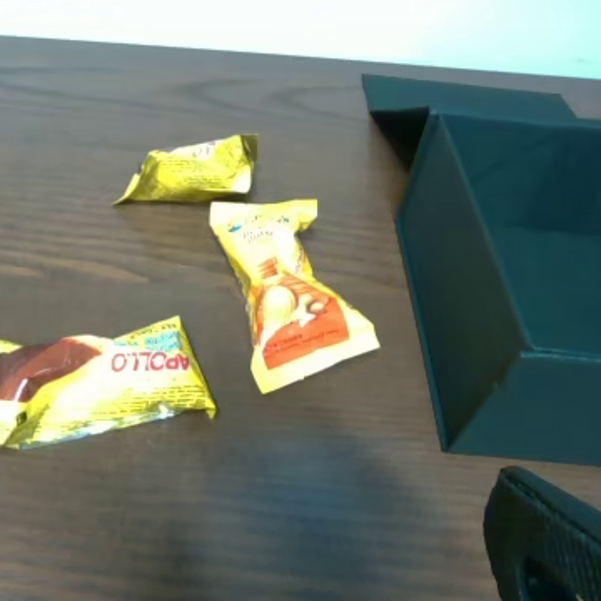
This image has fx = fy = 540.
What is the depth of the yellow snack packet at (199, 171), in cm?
36.6
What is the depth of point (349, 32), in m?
0.56
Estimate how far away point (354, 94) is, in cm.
51.1
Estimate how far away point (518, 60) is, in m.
0.57
